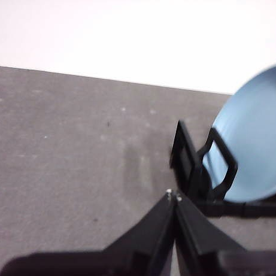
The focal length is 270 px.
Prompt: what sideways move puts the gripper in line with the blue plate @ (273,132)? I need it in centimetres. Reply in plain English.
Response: Centering the tool tip on the blue plate @ (273,132) calls for a sideways translation of 13.3 centimetres to the right.

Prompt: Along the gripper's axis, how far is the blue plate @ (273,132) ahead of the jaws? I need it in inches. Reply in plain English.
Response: Along the gripper's pointing direction, the blue plate @ (273,132) lies ahead of the fingertips by 9.1 inches.

